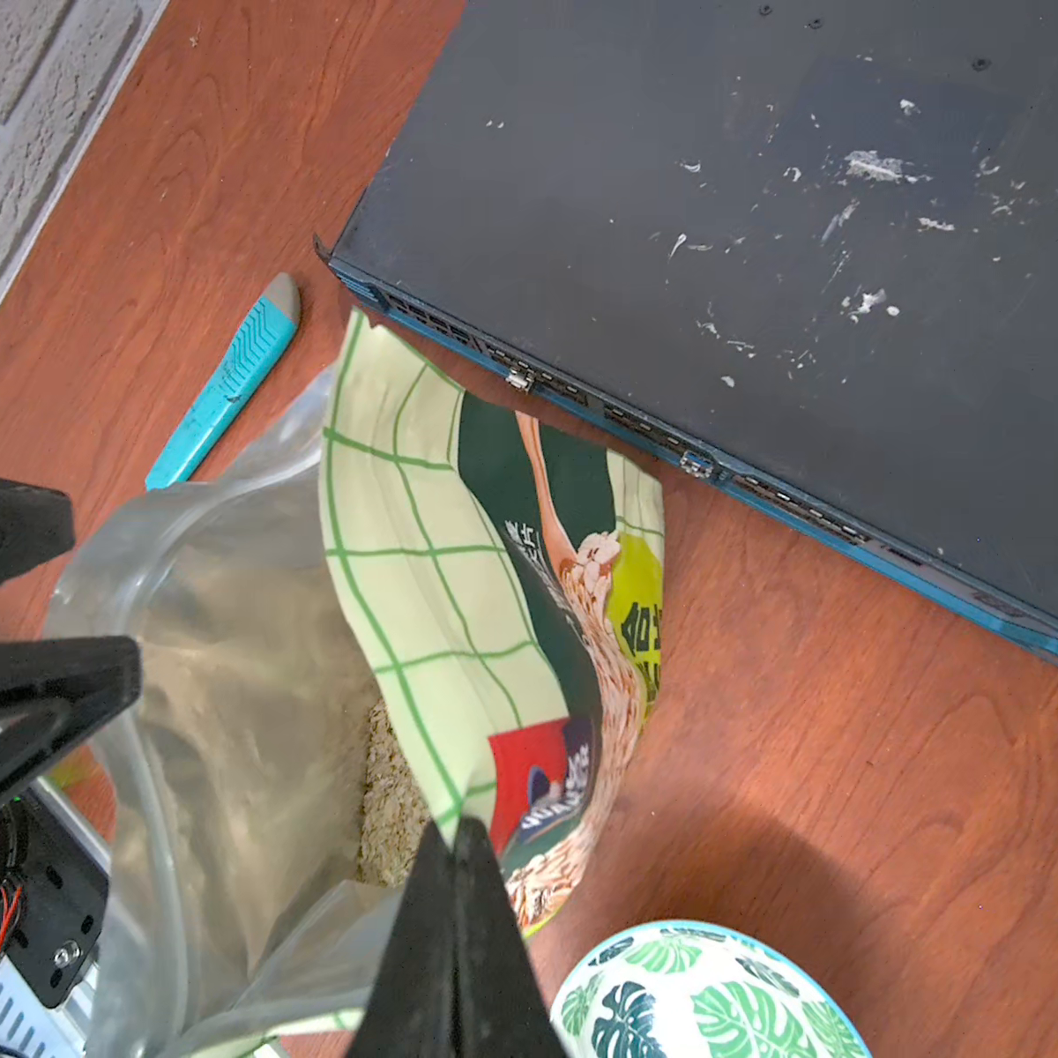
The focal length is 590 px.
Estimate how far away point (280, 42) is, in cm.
42.6
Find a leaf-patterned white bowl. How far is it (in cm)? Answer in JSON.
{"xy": [680, 989], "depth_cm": 26.2}
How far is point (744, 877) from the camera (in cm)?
26.9
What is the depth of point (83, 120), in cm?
51.1
